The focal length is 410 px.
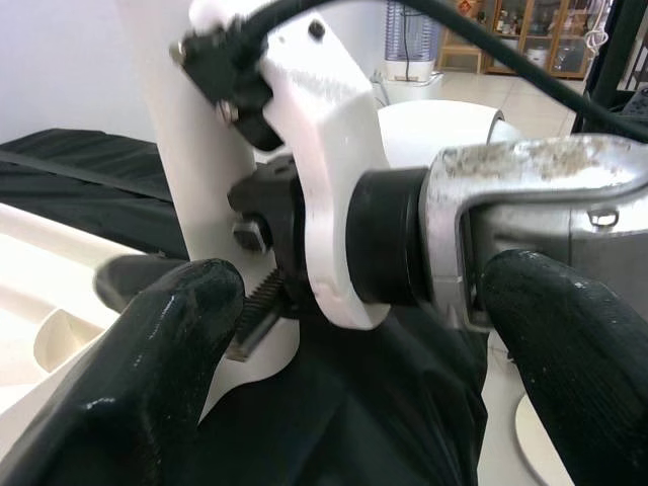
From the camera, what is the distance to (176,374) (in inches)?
2.59

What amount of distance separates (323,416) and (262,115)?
0.469ft

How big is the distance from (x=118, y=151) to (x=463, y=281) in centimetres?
45.3

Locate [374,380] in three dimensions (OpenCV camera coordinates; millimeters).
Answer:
(24, 70, 207)

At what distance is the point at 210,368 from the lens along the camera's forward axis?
0.083 metres

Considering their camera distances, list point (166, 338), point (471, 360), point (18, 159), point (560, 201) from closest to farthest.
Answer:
point (166, 338), point (560, 201), point (471, 360), point (18, 159)

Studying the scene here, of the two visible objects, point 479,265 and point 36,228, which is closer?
point 479,265

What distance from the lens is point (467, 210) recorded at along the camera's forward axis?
10.8 cm

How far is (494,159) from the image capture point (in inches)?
4.34

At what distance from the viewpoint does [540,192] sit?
0.101m

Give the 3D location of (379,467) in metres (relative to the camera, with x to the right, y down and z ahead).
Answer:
(0.022, 0.097, 0.176)

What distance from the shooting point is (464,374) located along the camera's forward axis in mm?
216

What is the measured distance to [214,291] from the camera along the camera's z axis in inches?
3.30

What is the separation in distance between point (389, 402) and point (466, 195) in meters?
0.128

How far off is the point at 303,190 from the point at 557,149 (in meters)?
0.068

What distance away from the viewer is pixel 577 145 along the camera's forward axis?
0.106 meters

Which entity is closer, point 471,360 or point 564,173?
point 564,173

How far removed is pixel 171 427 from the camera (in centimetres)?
6.5

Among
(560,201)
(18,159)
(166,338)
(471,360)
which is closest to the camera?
(166,338)

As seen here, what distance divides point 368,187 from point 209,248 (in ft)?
0.246

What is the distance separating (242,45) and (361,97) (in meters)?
0.043

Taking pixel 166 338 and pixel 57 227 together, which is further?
pixel 57 227

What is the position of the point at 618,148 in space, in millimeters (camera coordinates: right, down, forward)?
(72, -23, 102)
